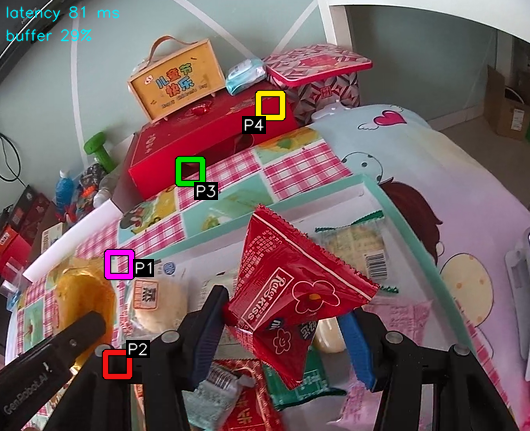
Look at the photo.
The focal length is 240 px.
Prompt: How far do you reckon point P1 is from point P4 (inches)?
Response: 14.8

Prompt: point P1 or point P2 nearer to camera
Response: point P2

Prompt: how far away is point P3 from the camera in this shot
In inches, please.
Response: 17.4

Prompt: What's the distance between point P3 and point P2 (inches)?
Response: 16.3

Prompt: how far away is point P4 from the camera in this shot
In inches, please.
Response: 16.6

